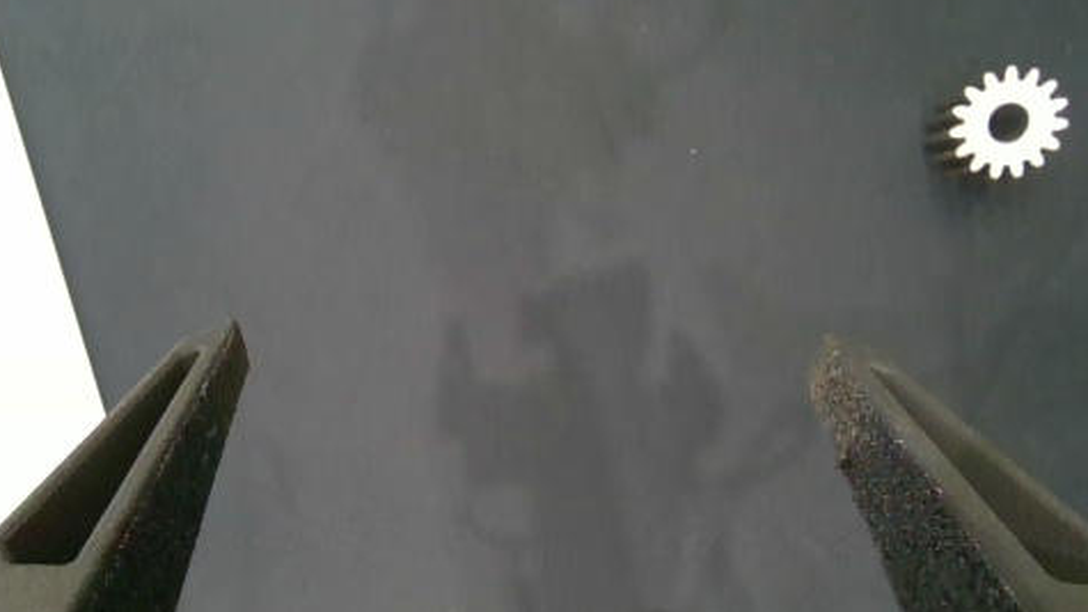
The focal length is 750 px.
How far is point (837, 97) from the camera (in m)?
0.320
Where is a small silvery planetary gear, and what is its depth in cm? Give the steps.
Location: (995, 134)
Endpoints: (965, 93), (1042, 162)
Apparent size = √((1042 - 965)² + (162 - 93)²) = 103 px
Real size ≈ 4.1 cm
Depth = focal length × real size / apparent size = 750 × 4.1 / 103 = 29.9 cm
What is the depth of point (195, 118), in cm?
36.4
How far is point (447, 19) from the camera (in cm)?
33.9
